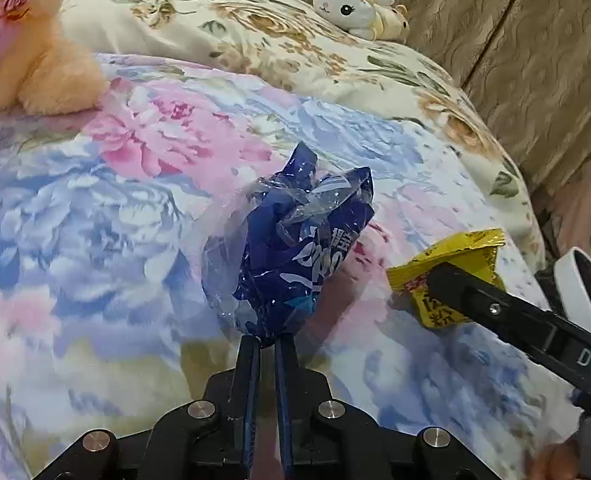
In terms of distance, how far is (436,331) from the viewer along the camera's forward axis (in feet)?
0.612

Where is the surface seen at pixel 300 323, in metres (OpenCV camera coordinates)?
(0.002, 0.029, 0.119)

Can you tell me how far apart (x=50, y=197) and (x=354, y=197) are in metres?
0.158

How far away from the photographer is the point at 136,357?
11.7 cm

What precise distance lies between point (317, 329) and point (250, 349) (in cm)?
5.9

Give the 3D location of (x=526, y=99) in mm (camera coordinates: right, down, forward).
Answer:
(1174, -709, 1328)

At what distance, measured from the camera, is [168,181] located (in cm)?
19.1

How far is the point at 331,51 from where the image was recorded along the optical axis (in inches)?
19.59

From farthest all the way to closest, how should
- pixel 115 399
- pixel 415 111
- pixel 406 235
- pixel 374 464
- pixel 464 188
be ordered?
pixel 415 111 > pixel 464 188 > pixel 406 235 > pixel 115 399 > pixel 374 464

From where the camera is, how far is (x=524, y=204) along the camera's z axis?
0.477m

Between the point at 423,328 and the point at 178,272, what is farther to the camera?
the point at 423,328

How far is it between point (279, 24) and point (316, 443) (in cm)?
56.2

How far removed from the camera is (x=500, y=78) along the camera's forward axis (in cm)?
130.0

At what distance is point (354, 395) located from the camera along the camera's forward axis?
14.1 centimetres

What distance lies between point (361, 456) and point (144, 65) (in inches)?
14.40

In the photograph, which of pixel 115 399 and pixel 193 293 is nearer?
pixel 115 399

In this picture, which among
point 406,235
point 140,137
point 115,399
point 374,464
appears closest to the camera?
point 374,464

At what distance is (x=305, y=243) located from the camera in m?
0.115

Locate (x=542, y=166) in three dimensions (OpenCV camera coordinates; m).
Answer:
(1.392, -0.422, 1.521)

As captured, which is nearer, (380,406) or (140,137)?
(380,406)

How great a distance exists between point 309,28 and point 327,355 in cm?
56.2

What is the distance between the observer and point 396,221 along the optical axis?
24.7 centimetres

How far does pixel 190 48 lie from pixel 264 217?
0.395 m
